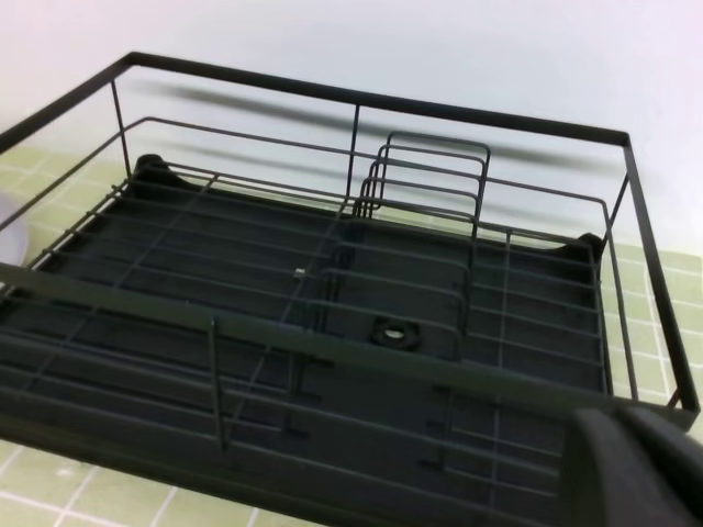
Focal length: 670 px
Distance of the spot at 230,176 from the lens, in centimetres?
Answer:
about 59.5 cm
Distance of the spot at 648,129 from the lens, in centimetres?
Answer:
about 52.6 cm
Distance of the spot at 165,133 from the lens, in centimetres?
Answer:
about 63.5 cm
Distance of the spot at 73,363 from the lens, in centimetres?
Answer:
about 41.5 cm
